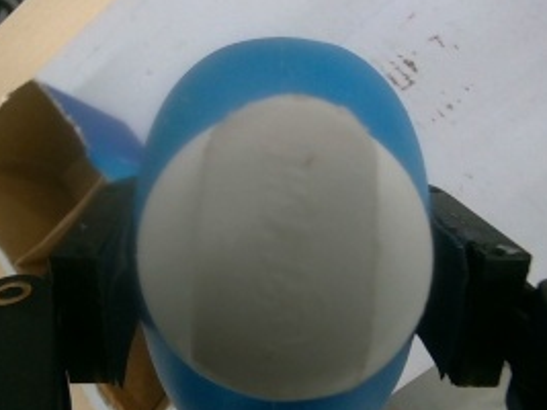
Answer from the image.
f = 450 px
### How far are pixel column 160, row 25 and pixel column 365, row 50 from each other? Report lengths in centimeters. Answer in a sentence.
Taking depth into account, pixel column 160, row 25 and pixel column 365, row 50 are 21.6 cm apart.

### How far from the camera would you say pixel column 269, row 138 is? Report lengths in centimeters. Answer in a sentence.
The photo places pixel column 269, row 138 at a depth of 6.8 cm.

### How much more depth does pixel column 25, row 144 have than pixel column 343, row 359? Report lengths in centimeters. Answer in a sentence.
The distance from the camera to pixel column 25, row 144 minus the distance to pixel column 343, row 359 comes out to 29.8 cm.

### Give me the depth of pixel column 365, row 50. Report lengths in centimeters. Answer in a sentence.
From the lens, pixel column 365, row 50 is about 44.6 cm away.

